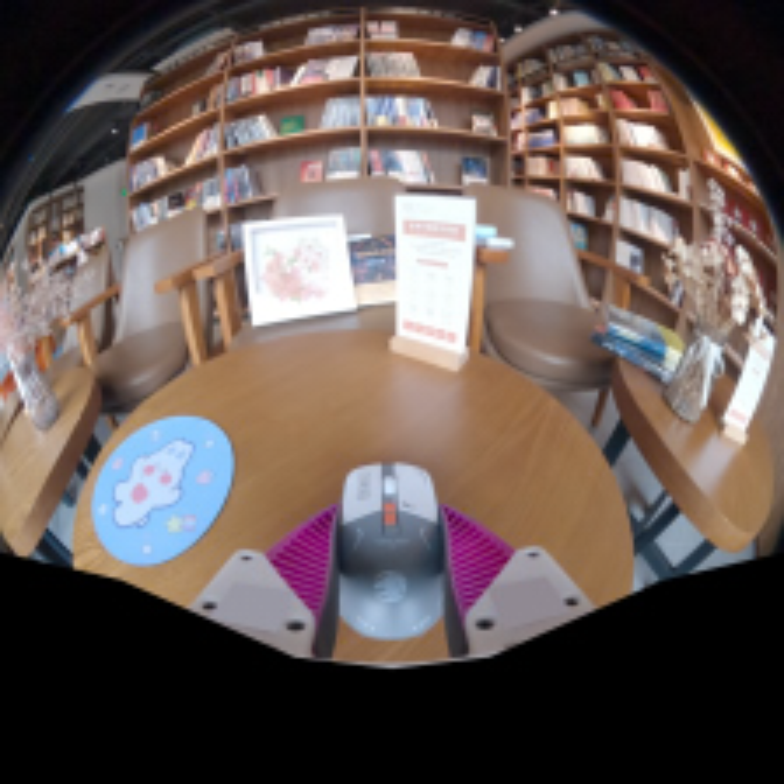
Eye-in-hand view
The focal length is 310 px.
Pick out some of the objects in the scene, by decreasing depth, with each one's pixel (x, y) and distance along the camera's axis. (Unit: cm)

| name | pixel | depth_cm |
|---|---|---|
| stack of books | [407, 166] | 139.3 |
| brown leather chair | [162, 320] | 86.4 |
| brown leather chair | [369, 204] | 84.6 |
| brown leather chair | [540, 316] | 81.9 |
| white framed floral picture | [295, 267] | 74.3 |

